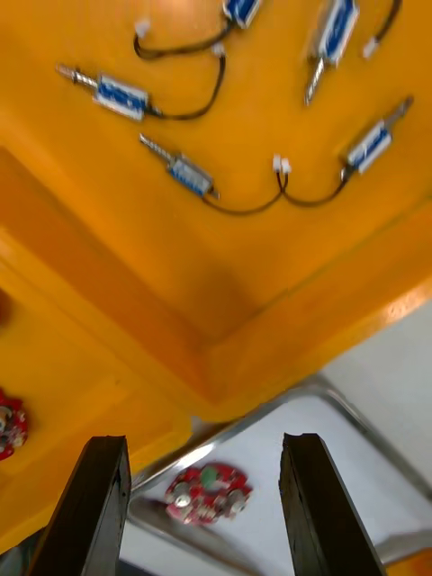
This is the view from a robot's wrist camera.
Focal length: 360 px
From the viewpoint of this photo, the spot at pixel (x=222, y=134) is 9 inches away.
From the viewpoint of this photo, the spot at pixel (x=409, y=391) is 14 inches away.
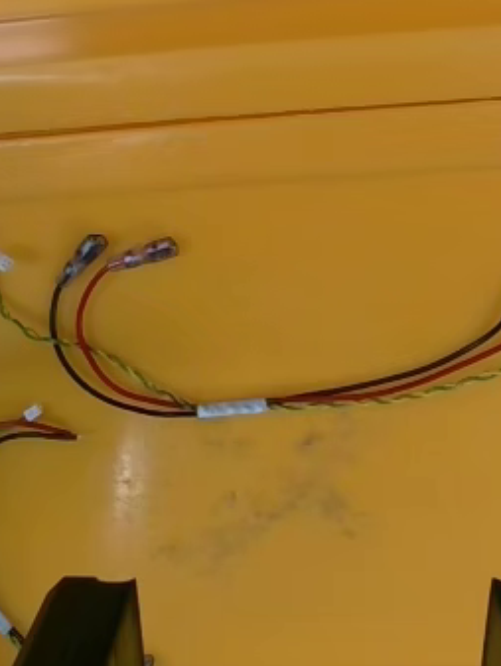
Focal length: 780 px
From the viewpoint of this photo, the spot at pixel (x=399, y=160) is 6 inches away.
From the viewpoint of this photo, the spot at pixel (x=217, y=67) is 6 inches away.
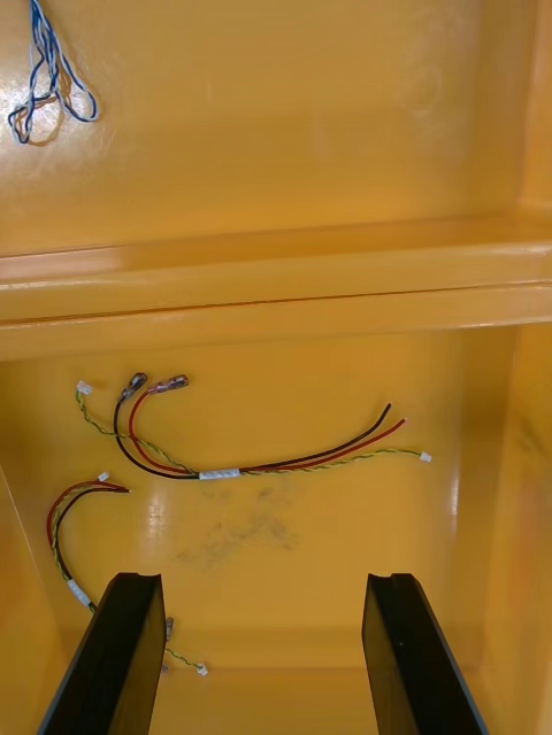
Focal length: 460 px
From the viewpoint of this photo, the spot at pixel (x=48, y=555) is 12 inches away.
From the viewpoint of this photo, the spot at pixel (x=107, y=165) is 8 inches away.
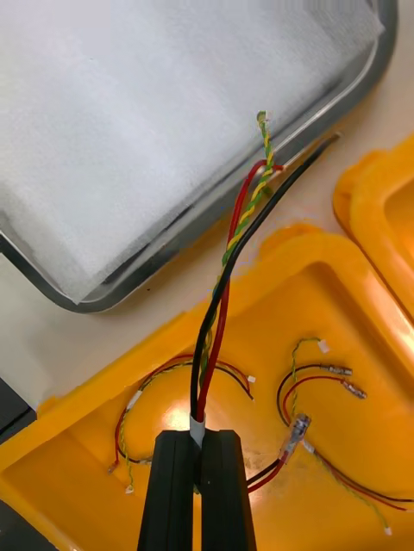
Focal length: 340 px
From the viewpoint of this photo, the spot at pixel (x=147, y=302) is 10 inches away.
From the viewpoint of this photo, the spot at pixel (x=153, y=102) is 8 inches away.
